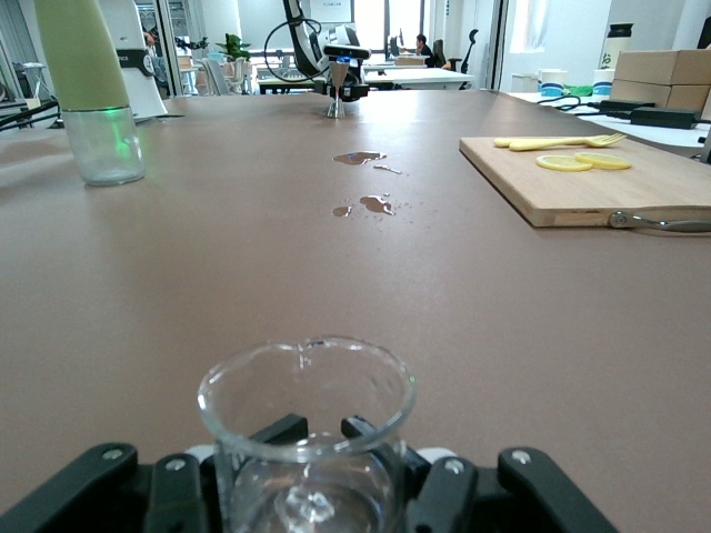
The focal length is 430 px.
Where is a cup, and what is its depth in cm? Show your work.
Location: (327, 482)
Edges: (213, 435), (398, 435)
Size in the image = 398 - 213 = 185 px
Real size ~ 5.2 cm
Distance = focal length * real size / size in the image = 430 * 5.2 / 185 = 12.1 cm
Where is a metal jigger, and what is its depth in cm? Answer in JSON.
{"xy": [339, 69], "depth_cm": 94.6}
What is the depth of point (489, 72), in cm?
153.4
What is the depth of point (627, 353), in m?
0.21
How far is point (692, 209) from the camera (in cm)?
34.6
